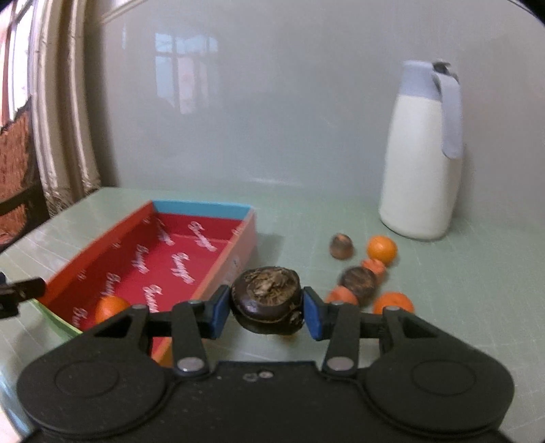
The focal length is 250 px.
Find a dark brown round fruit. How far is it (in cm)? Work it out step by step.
Position in the image: (265, 295)
Edges: (266, 266), (266, 333)
Size in the image = 333 - 266 = 67 px
Real size ~ 3.6 cm
Depth = focal length * real size / size in the image = 250 * 3.6 / 67 = 13.4 cm
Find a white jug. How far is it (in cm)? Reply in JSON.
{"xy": [424, 151], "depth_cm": 28.6}
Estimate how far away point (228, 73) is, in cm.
44.7
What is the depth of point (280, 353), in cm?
20.2
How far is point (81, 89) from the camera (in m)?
0.501
